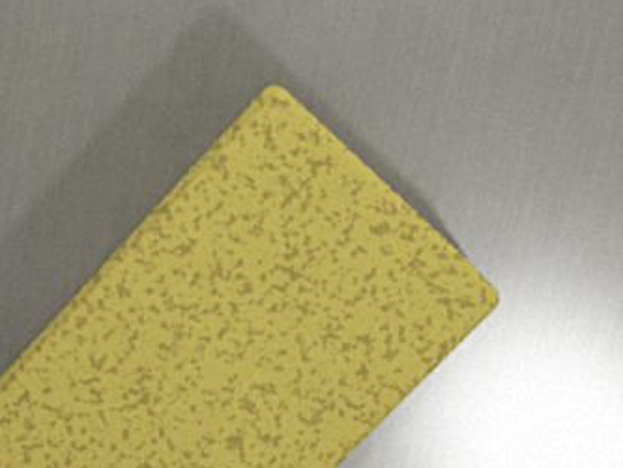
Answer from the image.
Q: The sponge near [229, 354] — depth? Use cm.
A: approx. 20.7 cm
Q: Give an estimate of the distance between the spot at [60, 87] and the sponge near [229, 354]. Use cm.
A: approx. 8.1 cm
Q: For this image, determine the depth of the spot at [433, 4]. Use cm.
A: approx. 22.2 cm
Q: What's the length of the vector from the spot at [427, 416] to the spot at [375, 53]? Use cm.
A: approx. 9.9 cm
Q: Find the distance between the spot at [141, 380] and the camera. Use cm.
A: approx. 20.7 cm
Q: Which is closer to where the photo was taken from, the spot at [225, 274] or the spot at [427, 416]?
A: the spot at [225, 274]
Q: What's the depth to the spot at [375, 53]? Use cm.
A: approx. 22.4 cm
Q: What depth would a depth sensor at the camera report for the spot at [60, 87]? Use cm.
A: approx. 22.1 cm
